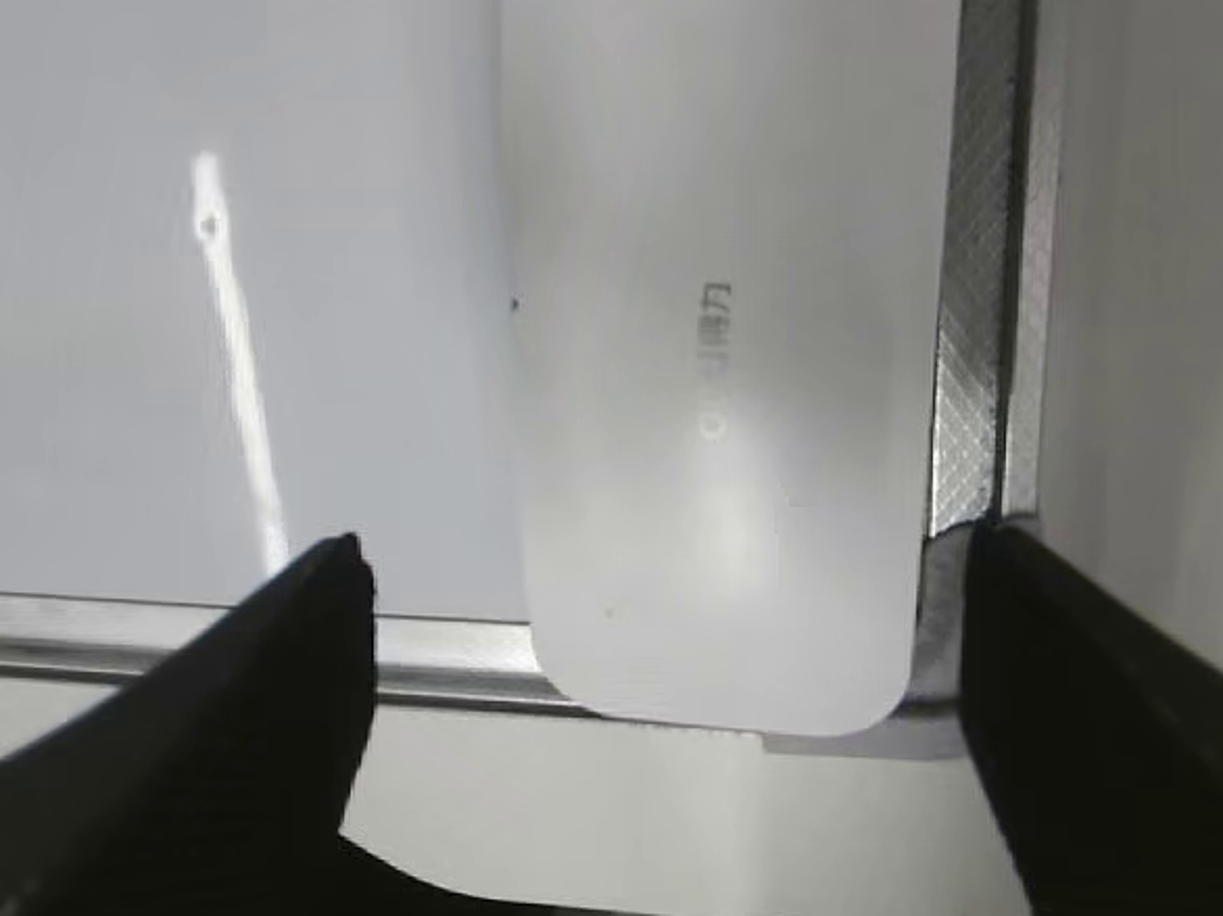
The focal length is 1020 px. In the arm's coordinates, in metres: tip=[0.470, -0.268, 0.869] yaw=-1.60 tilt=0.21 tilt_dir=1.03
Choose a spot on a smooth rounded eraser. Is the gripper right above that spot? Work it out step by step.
Smooth rounded eraser: pixel (723, 318)
Where the gripper would land: (705, 469)
Error right in the image: about 0.002 m
Error up in the image: about 0.024 m
Image right, in the arm's axes = (cos(yaw), sin(yaw)) = (cos(-1.60), sin(-1.60)) = (-0.029, -1.000)
Image up, in the arm's axes = (-sin(yaw), cos(yaw)) = (1.000, -0.029)
Move = error right * image right + error up * image up = 0.002 * (-0.029, -1.000) + 0.024 * (1.000, -0.029) = (0.024, -0.003) m
Target = tip + move = (0.470, -0.268) + (0.024, -0.003) = (0.494, -0.271) m
Length of the move = sqrt(0.024^2 + (-0.003)^2) = 0.024 m
Lined up (within 0.02 m)? 0.024 >= 0.02, so no
